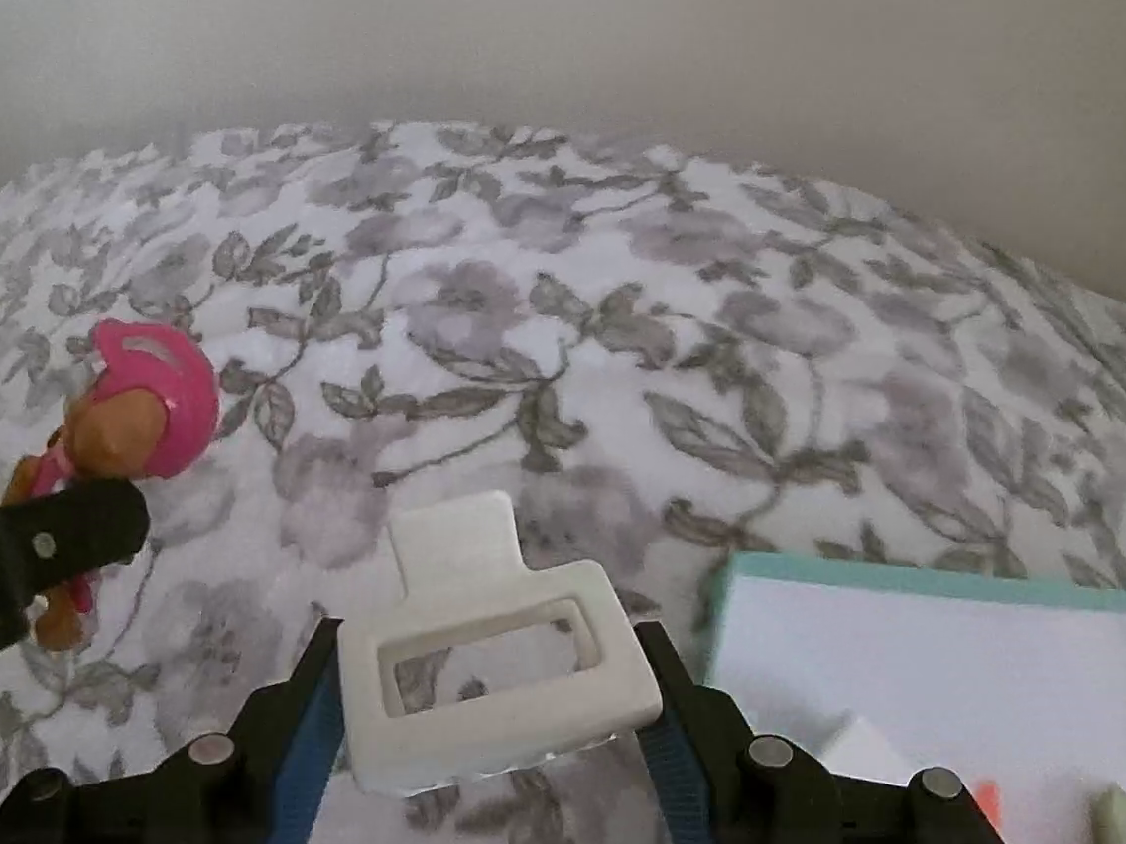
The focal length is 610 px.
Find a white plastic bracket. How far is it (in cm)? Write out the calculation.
Location: (469, 581)
Edges: (339, 669), (619, 602)
Size in pixels = sqrt((619 - 339)^2 + (669 - 602)^2) = 288 px
Real size: about 4.8 cm
Distance from the camera = focal length * real size / size in pixels = 610 * 4.8 / 288 = 10.2 cm
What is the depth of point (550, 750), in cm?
8.7
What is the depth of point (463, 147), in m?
0.376
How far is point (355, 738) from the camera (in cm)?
8.8
